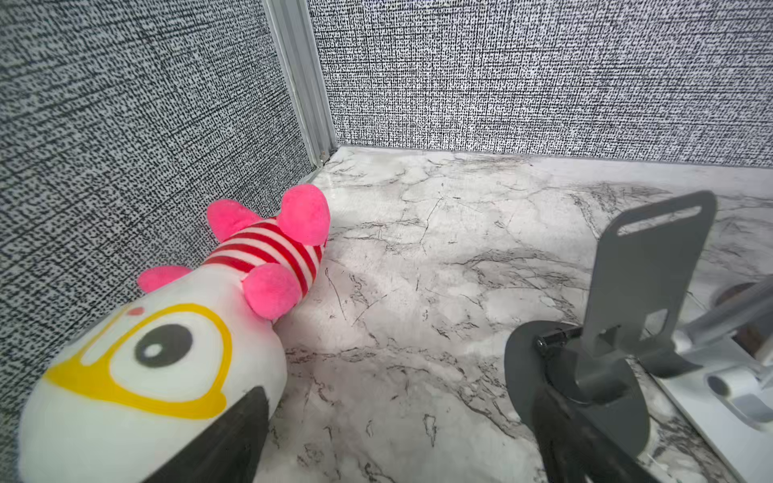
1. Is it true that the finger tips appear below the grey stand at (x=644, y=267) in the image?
yes
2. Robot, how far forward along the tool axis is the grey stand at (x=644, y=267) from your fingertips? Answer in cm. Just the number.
3.4
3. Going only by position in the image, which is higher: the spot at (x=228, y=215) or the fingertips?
the spot at (x=228, y=215)
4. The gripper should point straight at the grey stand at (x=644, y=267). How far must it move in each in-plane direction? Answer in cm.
right 10.3, then up 3.1
